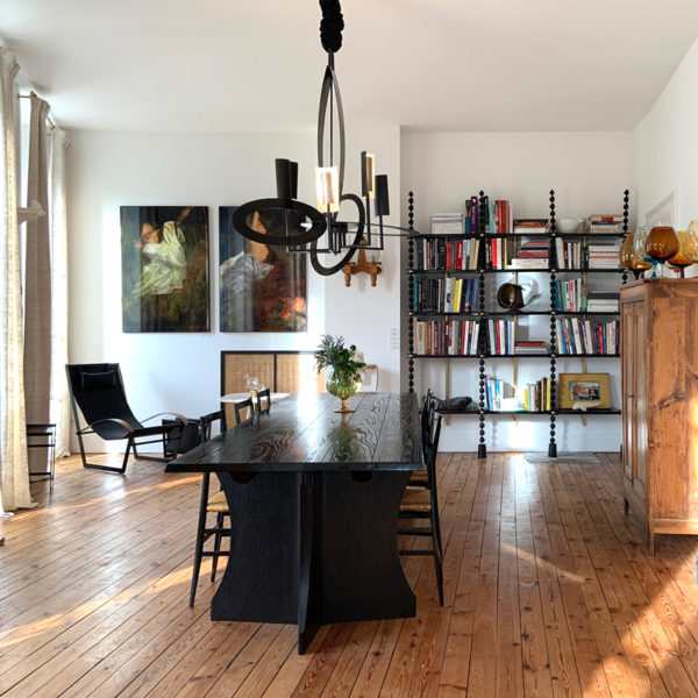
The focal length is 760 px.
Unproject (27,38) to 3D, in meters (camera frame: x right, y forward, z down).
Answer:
(-2.16, 5.11, -2.08)

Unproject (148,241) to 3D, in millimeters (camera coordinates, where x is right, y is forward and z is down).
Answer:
(-1976, 7492, -1059)

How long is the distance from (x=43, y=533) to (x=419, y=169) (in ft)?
15.8

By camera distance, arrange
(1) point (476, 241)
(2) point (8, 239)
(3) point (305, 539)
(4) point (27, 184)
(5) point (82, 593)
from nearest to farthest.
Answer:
1. (3) point (305, 539)
2. (5) point (82, 593)
3. (2) point (8, 239)
4. (4) point (27, 184)
5. (1) point (476, 241)

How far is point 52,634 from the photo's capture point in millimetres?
3086

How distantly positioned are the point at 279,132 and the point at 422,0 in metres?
3.14

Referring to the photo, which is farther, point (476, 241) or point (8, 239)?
point (476, 241)

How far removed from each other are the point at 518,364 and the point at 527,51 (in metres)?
3.17

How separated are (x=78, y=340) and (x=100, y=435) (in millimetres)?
1318

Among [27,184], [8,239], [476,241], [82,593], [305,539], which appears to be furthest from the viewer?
[476,241]

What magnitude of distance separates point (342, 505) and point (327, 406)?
68.0 inches

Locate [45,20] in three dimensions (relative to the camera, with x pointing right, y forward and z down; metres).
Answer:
(-1.91, 4.80, -2.07)

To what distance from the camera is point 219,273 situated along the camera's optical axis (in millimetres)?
7508

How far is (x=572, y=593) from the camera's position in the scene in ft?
11.7

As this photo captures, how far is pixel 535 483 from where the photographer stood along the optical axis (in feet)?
19.8

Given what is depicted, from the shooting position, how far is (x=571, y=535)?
4543 millimetres

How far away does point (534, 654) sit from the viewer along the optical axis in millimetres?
2893

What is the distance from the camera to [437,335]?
723cm

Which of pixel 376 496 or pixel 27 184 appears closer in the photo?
pixel 376 496

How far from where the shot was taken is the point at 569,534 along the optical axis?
4.57 meters

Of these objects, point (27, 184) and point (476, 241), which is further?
point (476, 241)

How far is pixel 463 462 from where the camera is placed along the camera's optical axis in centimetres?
700

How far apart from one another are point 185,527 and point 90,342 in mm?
3405
